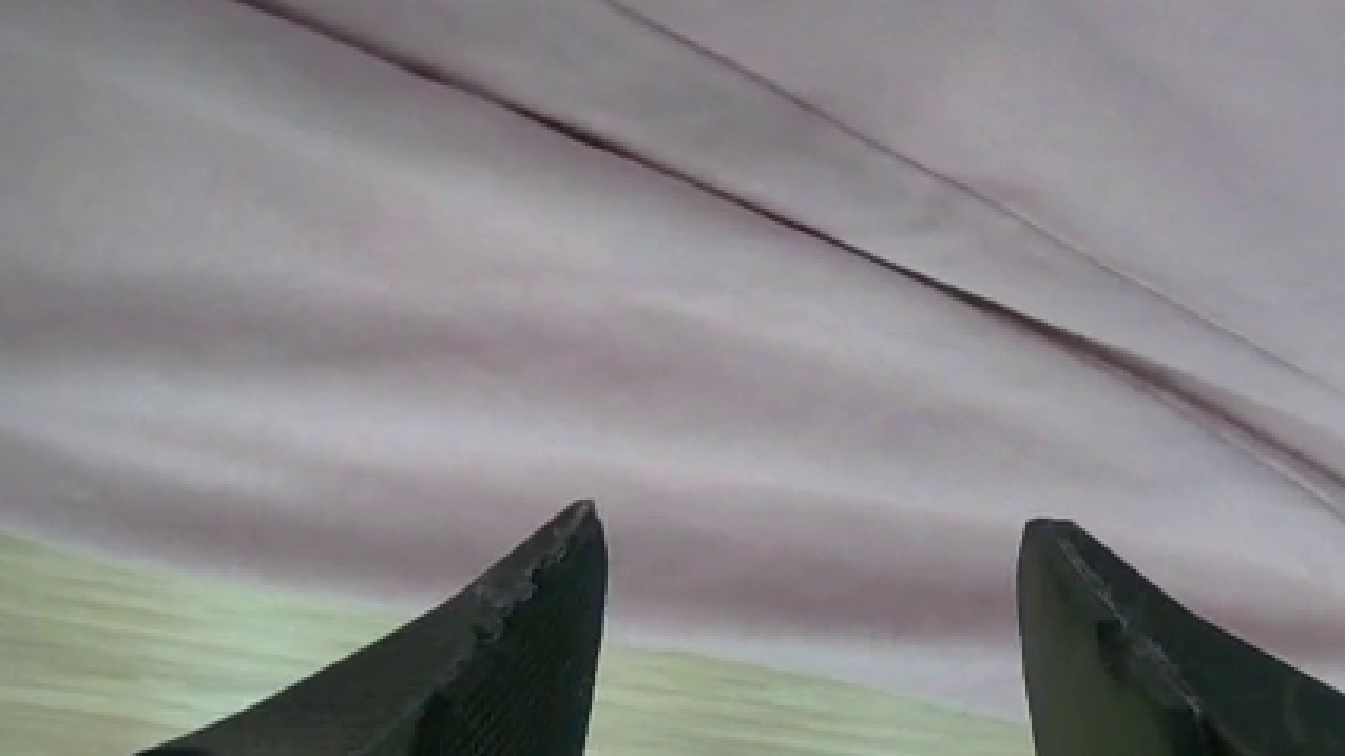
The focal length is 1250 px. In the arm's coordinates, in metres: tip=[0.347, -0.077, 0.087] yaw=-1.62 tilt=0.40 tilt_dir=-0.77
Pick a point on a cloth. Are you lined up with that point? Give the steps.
Cloth: pixel (833, 99)
Where the gripper would land: (709, 273)
Offset right in the image ~ 0.022 m
Offset up in the image ~ 0.028 m
Image right, in the arm's axes = (cos(yaw), sin(yaw)) = (cos(-1.62), sin(-1.62)) = (-0.049, -0.999)
Image up, in the arm's axes = (-sin(yaw), cos(yaw)) = (0.999, -0.049)
Move = offset right * image right + offset up * image up = 0.022 * (-0.049, -0.999) + 0.028 * (0.999, -0.049) = (0.027, -0.023) m
Goal = tip + move = (0.347, -0.077) + (0.027, -0.023) = (0.374, -0.100) m
Length of the move = sqrt(0.027**2 + (-0.023)**2) = 0.035 m
Lined up (within 0.02 m)? 0.035 >= 0.02, so no
